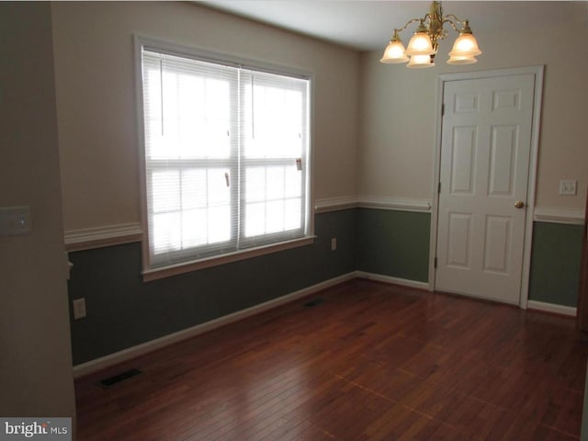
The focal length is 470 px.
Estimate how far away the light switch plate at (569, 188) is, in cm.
394.7
